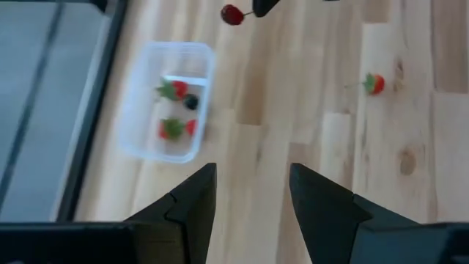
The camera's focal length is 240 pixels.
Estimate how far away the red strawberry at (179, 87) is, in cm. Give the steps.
Actual size ≈ 3.0 cm
Edge pixels: (179, 81), (179, 99)
Apparent size = 99 - 81 = 18 px
Distance from the camera = focal length × actual size / apparent size = 240 × 3.0 / 18 = 40.0 cm
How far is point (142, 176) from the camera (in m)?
0.368
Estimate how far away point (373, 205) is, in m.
0.068
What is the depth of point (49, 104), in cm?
155.3
